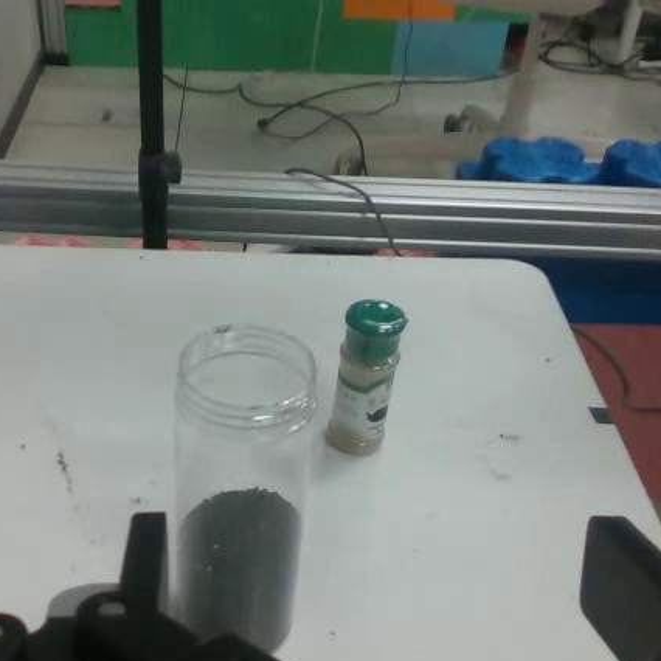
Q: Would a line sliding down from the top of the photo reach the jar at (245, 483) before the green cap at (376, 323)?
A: No
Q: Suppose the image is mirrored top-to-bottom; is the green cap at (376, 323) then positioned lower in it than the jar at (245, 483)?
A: Yes
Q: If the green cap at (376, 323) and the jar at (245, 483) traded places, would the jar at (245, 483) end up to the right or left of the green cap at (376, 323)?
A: Right
